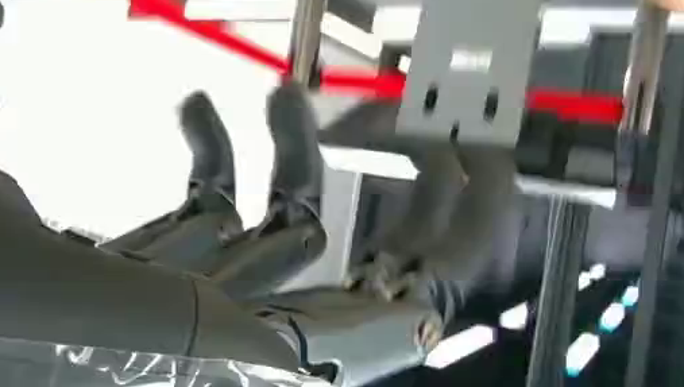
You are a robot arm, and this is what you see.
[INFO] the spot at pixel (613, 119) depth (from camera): 113cm.
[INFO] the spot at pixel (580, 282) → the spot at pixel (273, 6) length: 233cm.
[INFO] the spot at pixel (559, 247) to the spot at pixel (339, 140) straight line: 261cm.
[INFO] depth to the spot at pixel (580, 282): 328cm.
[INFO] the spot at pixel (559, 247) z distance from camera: 327cm.
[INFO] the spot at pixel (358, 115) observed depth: 110cm.
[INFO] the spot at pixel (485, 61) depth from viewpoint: 93cm.
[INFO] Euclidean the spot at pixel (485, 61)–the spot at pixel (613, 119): 38cm.
